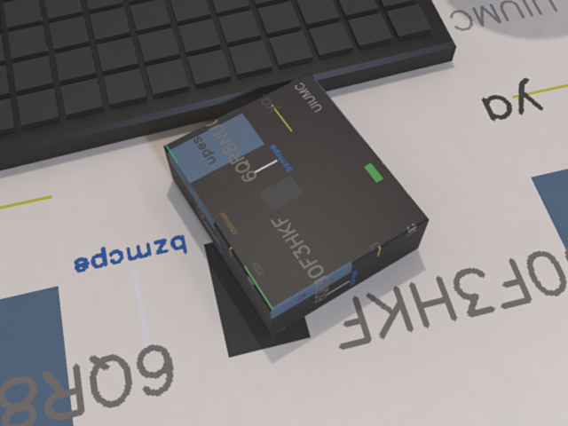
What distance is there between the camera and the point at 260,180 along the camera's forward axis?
0.27 meters

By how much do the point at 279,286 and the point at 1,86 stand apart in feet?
0.52

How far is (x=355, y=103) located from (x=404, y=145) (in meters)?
0.03

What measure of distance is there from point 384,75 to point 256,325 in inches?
5.23

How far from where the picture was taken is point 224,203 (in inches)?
10.51

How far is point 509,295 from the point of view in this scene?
278 mm

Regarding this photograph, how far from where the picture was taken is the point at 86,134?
300 mm

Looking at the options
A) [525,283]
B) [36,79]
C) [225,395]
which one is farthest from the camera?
[36,79]

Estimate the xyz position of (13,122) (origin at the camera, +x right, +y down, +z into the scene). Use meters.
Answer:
(-0.115, -0.039, 0.299)

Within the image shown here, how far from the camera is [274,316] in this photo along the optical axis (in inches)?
9.92

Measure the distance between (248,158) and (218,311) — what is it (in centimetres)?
6.1

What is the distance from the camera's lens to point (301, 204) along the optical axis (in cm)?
26.6

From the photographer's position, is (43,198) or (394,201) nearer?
(394,201)

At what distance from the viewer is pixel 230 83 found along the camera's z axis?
0.31 metres

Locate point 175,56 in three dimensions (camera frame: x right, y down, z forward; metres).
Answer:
(-0.049, -0.071, 0.315)

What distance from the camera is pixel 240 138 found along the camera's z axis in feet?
0.92

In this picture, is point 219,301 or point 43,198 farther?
point 43,198

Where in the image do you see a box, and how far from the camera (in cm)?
[295, 201], 26.7 cm
